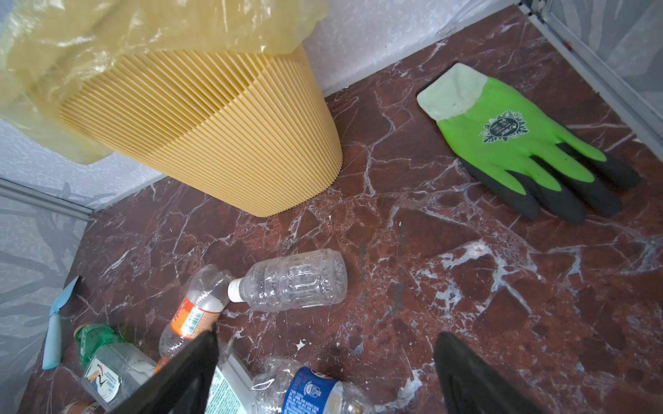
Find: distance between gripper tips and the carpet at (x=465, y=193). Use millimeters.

The camera can't see the carpet from here.

Point to a green glove, then give the depth in millimeters.

(x=509, y=139), 267 mm

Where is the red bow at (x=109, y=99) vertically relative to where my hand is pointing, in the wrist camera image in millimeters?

I don't see the red bow anywhere in the frame.

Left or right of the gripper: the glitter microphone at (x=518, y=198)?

I can't spot any glitter microphone.

